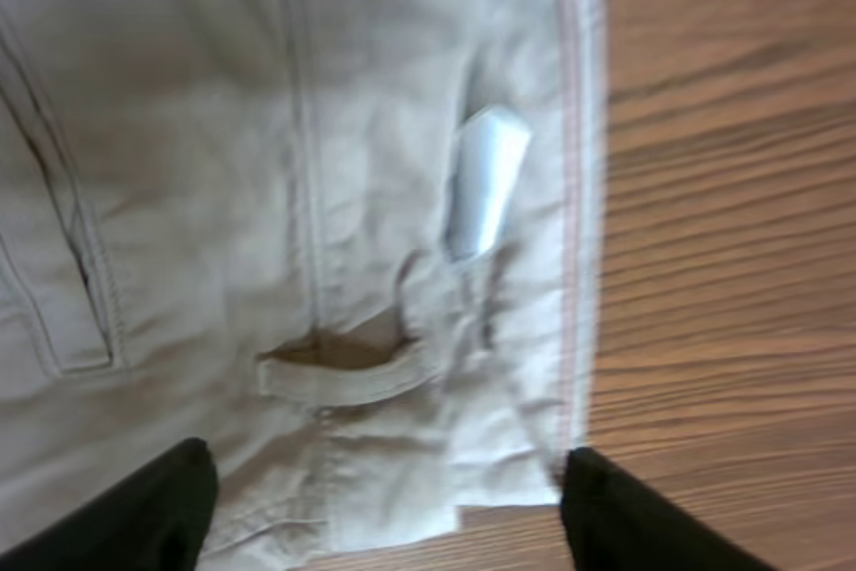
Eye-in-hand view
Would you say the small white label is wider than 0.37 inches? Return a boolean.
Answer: True
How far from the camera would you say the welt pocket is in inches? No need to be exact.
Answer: 7
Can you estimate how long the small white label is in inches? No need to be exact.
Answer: 2
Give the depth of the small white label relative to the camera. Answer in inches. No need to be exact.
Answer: 7
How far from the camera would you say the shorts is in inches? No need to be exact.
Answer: 7
